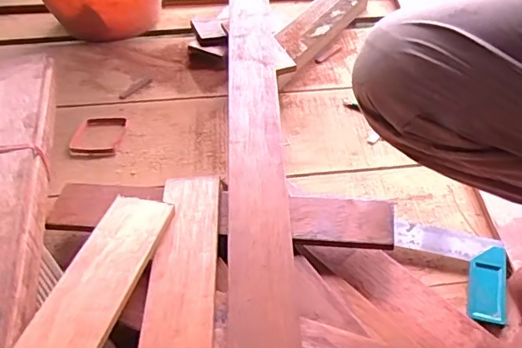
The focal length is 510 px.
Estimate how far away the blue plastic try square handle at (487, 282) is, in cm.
58.3
